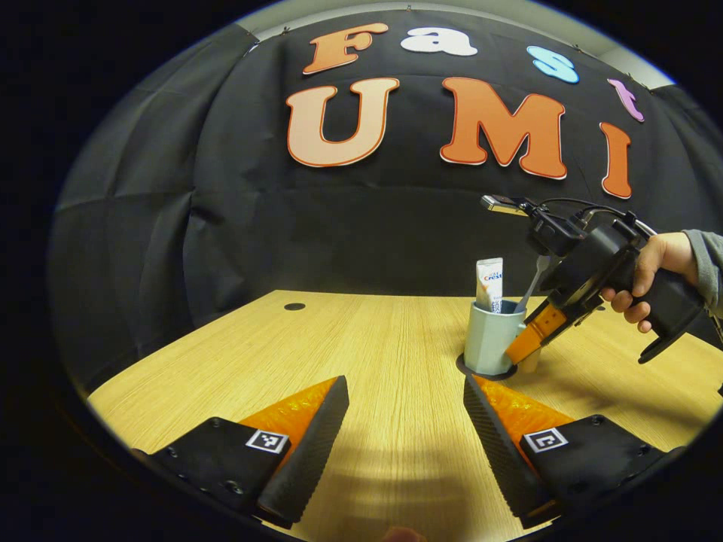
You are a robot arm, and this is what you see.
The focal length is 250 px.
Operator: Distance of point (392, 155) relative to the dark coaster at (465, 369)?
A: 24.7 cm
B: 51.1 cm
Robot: B
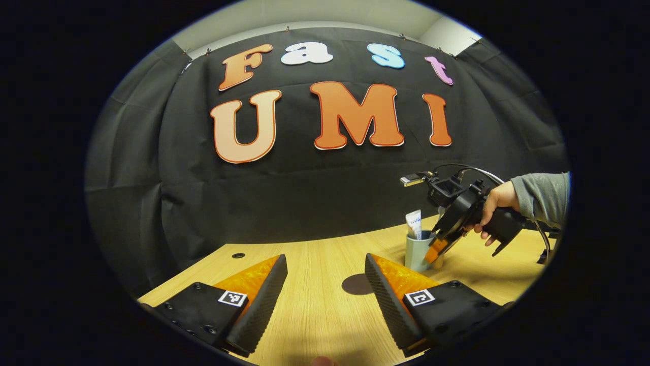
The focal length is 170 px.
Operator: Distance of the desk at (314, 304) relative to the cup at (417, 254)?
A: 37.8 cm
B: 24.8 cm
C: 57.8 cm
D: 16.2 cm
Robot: B
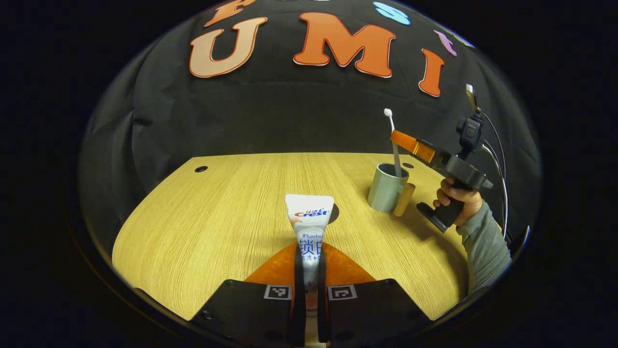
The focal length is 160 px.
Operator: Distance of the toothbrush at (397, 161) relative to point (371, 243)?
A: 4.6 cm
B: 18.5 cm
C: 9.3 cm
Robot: B
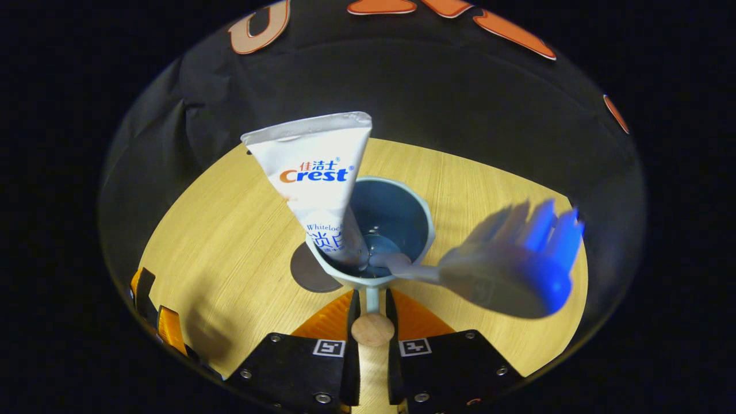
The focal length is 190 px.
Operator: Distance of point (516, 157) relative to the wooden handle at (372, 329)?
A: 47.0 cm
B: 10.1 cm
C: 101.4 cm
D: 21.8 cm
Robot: A
